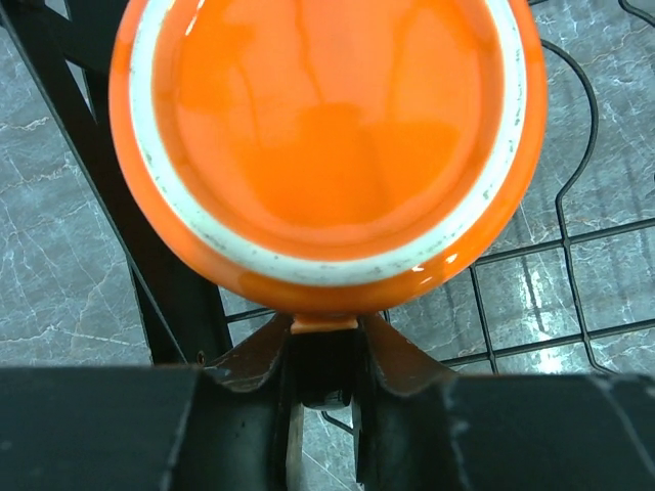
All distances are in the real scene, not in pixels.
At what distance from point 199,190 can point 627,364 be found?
0.188m

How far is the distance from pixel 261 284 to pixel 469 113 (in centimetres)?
5.4

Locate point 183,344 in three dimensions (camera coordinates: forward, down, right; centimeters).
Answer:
(12.5, 3.0, -4.7)

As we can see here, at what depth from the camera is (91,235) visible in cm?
19.9

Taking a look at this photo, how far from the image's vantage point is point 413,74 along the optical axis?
3.16 inches

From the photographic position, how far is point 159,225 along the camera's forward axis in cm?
8.4

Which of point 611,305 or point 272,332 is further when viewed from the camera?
point 611,305

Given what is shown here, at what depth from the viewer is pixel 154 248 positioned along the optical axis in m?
0.120

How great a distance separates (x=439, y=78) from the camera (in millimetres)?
80

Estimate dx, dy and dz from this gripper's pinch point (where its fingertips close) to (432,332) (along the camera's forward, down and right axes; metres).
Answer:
(0.031, 0.020, 0.046)

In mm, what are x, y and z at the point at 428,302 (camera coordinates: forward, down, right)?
(180, 25, 43)

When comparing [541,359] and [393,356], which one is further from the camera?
[541,359]

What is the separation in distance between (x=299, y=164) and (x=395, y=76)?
1.03 inches

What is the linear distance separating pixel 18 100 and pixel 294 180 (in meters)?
0.202

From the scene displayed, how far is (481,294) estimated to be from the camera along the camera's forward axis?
0.177m

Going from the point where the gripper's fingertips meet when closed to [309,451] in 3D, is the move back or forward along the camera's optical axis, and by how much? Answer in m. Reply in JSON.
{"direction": "forward", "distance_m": 0.041}

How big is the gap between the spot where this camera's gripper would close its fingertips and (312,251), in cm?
7.2

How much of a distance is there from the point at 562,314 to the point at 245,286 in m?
0.150

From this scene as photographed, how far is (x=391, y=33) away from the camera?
80mm

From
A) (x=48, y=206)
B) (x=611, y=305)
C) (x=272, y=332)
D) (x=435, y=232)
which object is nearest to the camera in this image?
(x=435, y=232)

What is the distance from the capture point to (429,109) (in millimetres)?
80

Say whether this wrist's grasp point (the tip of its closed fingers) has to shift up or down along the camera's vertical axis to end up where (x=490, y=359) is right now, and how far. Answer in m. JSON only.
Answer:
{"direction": "down", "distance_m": 0.031}

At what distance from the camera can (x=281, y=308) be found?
8.6 centimetres

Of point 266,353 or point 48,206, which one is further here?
point 48,206

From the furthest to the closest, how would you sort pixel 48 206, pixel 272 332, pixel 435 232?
1. pixel 48 206
2. pixel 272 332
3. pixel 435 232

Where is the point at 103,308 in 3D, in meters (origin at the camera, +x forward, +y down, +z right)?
(0.200, 0.031, -0.116)

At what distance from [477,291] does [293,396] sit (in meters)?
0.113
